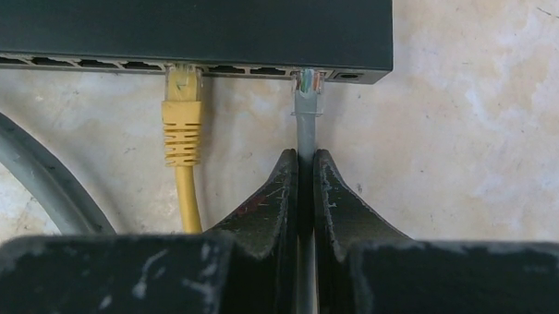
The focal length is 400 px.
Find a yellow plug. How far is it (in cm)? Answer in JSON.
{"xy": [182, 105], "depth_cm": 13.4}
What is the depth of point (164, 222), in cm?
14.3
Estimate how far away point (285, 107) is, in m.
0.16
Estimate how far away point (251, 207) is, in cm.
9.1
